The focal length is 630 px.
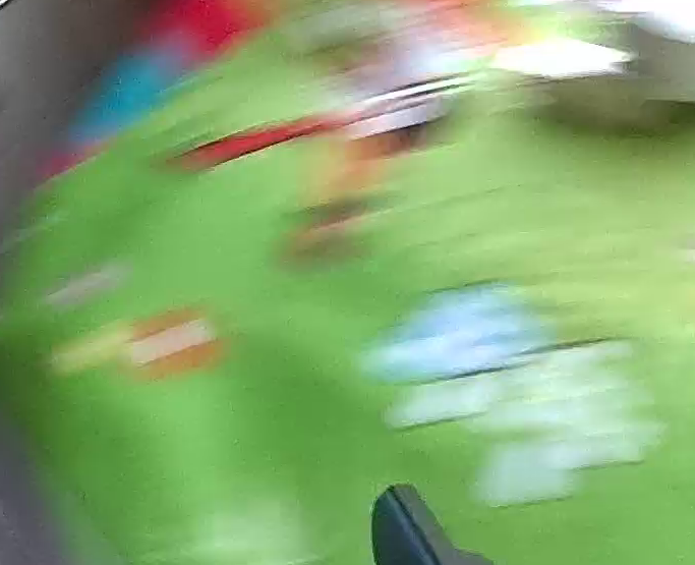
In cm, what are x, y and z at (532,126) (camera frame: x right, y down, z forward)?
(10.2, -8.2, 31.9)

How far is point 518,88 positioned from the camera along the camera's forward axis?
34.7 cm

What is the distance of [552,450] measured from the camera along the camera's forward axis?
19.6 cm

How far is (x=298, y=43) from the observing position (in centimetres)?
35.7

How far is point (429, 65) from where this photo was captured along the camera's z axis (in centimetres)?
37.8

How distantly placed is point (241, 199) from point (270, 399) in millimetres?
114

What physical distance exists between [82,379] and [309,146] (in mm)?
174

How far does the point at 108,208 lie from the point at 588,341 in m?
0.221

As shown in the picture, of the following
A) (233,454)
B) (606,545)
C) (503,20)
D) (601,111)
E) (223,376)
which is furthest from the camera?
(503,20)

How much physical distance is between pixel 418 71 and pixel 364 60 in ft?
0.112

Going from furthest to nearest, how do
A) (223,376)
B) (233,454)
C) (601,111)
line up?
(601,111) → (223,376) → (233,454)

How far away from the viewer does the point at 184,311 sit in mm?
257

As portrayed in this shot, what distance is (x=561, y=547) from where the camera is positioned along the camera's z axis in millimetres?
173

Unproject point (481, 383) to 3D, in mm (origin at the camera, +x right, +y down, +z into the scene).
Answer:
(49, 35, 219)

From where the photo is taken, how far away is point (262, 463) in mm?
209

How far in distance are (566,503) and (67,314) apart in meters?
0.205

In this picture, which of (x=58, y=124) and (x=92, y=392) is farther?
(x=58, y=124)

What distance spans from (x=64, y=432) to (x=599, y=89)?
296 millimetres

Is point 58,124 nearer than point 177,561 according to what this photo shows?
No

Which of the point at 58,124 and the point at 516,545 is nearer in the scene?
the point at 516,545

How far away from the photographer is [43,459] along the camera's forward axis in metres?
0.208

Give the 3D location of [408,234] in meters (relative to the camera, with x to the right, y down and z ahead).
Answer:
(0.027, -0.021, 0.277)

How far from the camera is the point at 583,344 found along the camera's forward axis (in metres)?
0.223
